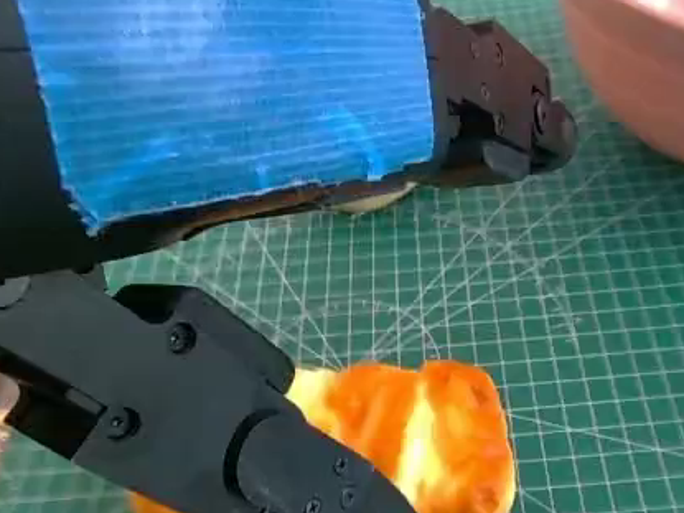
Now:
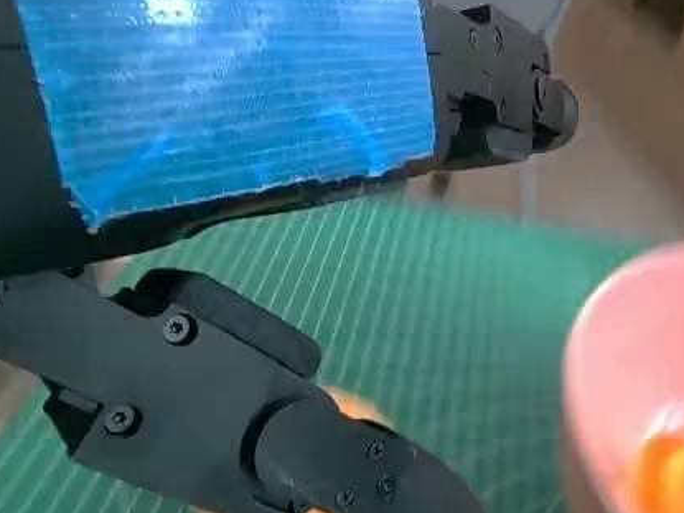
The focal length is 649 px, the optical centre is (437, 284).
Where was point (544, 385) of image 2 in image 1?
[559, 32]
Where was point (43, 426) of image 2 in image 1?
hidden
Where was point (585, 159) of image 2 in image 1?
out of view
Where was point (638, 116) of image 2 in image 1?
out of view
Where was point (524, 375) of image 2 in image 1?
[539, 29]
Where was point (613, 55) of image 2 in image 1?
out of view
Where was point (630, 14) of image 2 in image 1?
out of view
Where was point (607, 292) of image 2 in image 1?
out of view
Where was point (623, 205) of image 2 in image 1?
out of view
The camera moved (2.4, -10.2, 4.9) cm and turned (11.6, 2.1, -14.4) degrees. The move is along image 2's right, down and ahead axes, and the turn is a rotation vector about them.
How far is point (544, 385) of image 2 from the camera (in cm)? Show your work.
In image 1: (559, 32)
Lens distortion: small
With the camera's turn undone = (559, 32) rotated by (-11.6, -2.1, 14.4) degrees = (569, 206)
Disparity in y = 206 − 385 = -179 px
Pixels from centre = 206 − 284 = -78 px
Depth = (focal length × move down − pixels from centre × move ahead) / disparity = (649 × (-10.2) − (-78) × 4.9) / (-179) = (-6619.8 − (-382.2)) / (-179) = -6237.6 / (-179) = 34.8 cm
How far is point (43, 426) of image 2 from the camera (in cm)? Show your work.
In image 1: hidden, so can't triangulate
Depth by eye ≈ 28.4 cm
